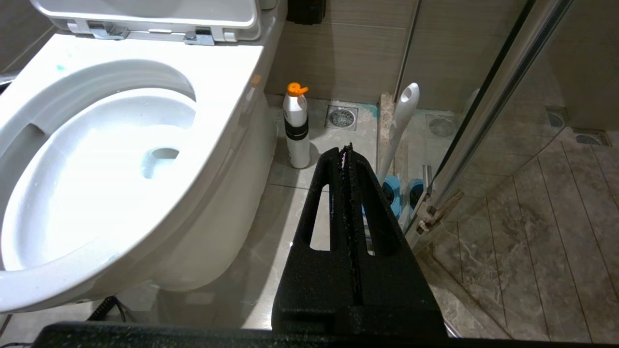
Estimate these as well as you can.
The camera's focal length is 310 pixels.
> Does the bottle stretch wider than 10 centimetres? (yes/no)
No
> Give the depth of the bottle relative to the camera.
73.6 centimetres
